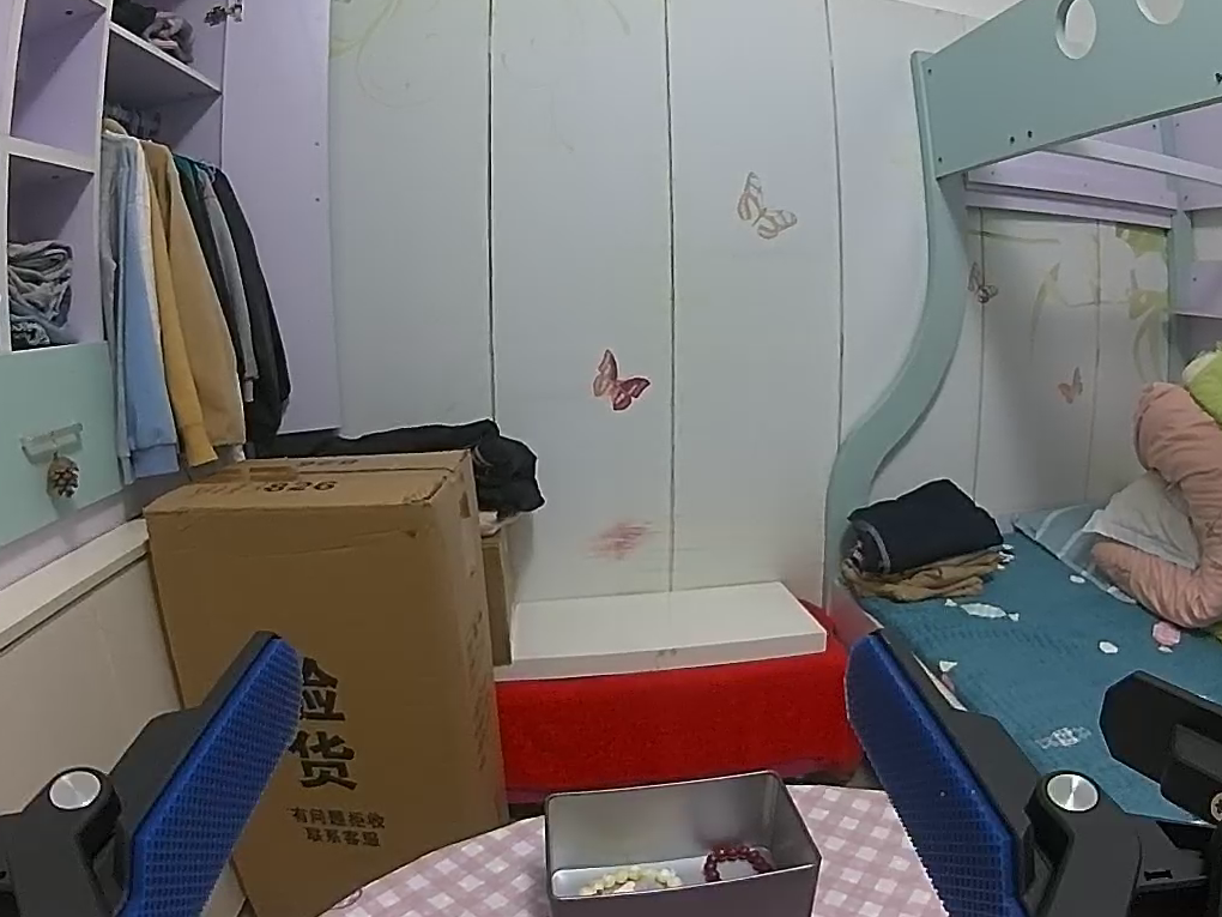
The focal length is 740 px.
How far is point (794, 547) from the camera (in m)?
1.739
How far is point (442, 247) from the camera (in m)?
1.587
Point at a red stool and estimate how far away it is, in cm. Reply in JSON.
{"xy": [672, 724], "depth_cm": 139.2}
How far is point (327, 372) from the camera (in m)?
1.560
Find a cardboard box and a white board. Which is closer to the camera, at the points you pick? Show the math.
Cardboard box: pixel (352, 556), depth ≈ 92.0 cm
White board: pixel (579, 59), depth ≈ 152.9 cm
Compare the depths: 92.0 < 152.9
Closer: cardboard box
